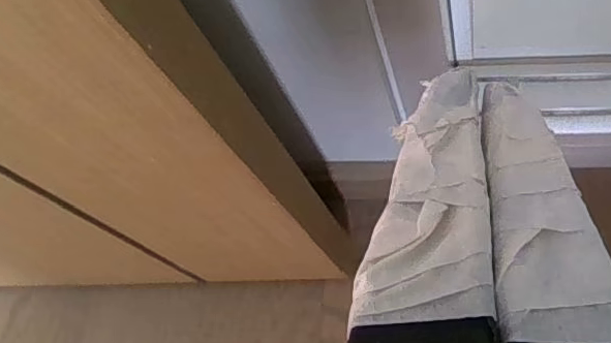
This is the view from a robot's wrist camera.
Is it more than 27 in from the camera to point (217, 161)? (yes/no) no
What is the distance between the camera and point (230, 135) (inches)? Roughly is fine. 16
Distance between point (217, 161) and point (302, 190) please
(in inches) Roughly is fine. 5
